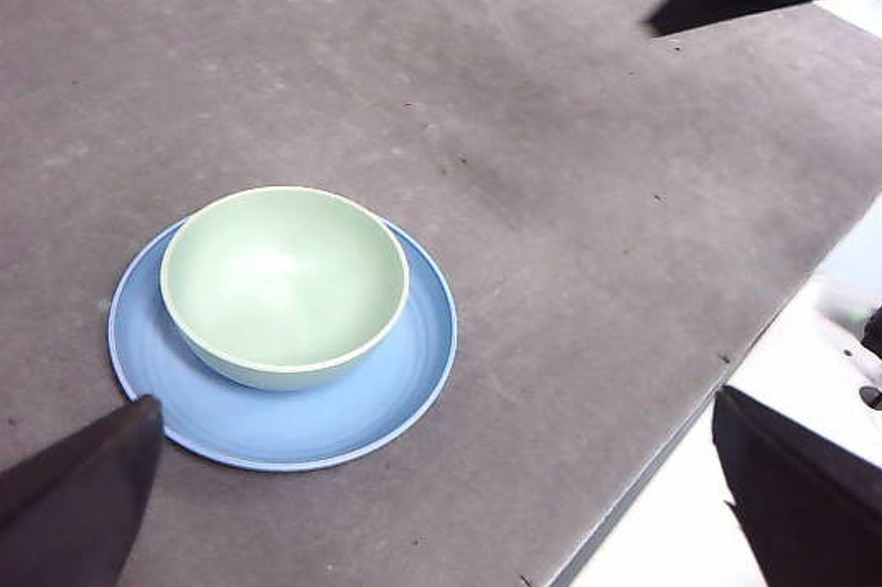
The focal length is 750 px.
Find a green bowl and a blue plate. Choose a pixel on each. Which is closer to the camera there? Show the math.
Green bowl: at (284, 279), depth: about 48.5 cm
Blue plate: at (236, 424), depth: about 41.5 cm
Depths: 41.5 < 48.5
Answer: blue plate
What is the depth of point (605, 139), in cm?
67.3
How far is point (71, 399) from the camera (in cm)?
40.9
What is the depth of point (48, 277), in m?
0.462
